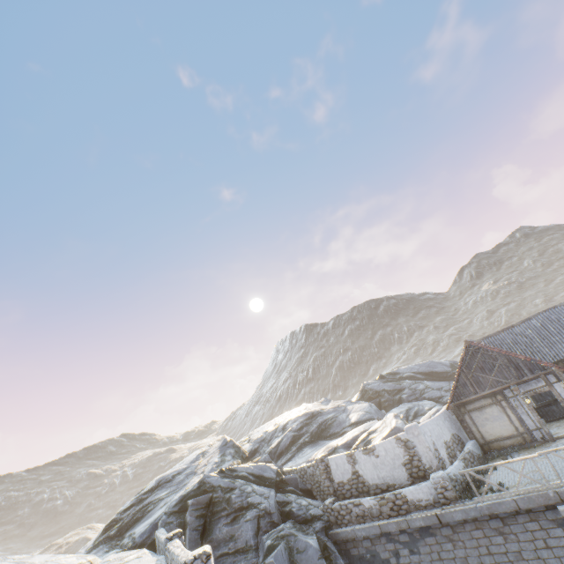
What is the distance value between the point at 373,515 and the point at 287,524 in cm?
439

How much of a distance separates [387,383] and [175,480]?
2593cm

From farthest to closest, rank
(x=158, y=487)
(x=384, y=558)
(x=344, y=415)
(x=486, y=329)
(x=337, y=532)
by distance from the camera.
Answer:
(x=486, y=329), (x=344, y=415), (x=158, y=487), (x=337, y=532), (x=384, y=558)

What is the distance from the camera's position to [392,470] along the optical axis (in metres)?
14.7

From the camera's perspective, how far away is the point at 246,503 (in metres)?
15.4

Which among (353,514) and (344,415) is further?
(344,415)

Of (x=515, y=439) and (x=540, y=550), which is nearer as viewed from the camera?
(x=540, y=550)

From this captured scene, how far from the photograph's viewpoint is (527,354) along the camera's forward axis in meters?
19.8

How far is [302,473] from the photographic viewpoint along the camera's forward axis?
60.9 feet

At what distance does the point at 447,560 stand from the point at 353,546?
4.38 m

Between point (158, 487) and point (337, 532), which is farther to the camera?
point (158, 487)

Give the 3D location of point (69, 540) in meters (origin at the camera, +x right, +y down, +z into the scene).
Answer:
(-44.43, 54.00, 58.88)

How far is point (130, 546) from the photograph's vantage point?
1652cm

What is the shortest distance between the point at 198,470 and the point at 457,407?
1923 cm

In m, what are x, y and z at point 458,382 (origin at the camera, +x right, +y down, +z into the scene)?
(10.92, 6.18, 17.42)

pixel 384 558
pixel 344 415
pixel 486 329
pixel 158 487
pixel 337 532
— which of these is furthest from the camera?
pixel 486 329

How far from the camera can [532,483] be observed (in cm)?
1145

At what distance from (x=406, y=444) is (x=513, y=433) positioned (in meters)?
6.59

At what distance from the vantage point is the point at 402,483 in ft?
47.2

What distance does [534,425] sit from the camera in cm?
1529

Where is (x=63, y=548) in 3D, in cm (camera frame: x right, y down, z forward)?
(-4407, 5365, 5675)

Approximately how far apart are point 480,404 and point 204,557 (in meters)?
16.7

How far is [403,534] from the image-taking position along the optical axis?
13.0 m
